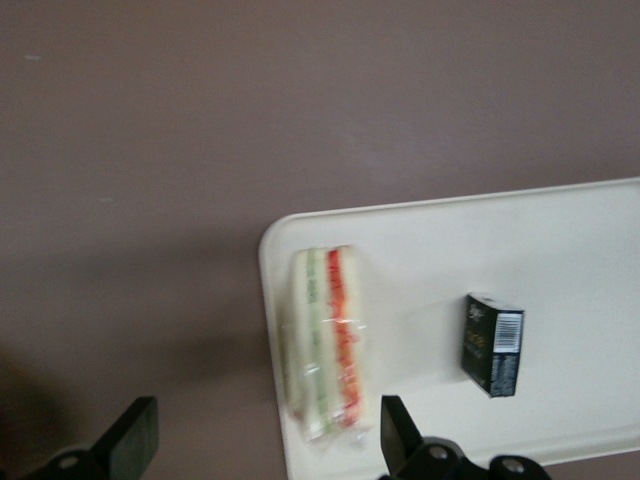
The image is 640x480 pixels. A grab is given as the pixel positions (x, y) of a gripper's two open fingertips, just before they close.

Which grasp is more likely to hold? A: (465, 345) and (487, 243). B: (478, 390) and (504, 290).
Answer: B

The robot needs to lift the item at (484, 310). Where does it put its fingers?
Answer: [[477, 389], [493, 289]]

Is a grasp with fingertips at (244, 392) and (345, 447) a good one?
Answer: No

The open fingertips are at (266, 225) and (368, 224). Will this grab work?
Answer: No

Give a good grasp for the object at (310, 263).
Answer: [[277, 340], [374, 337]]

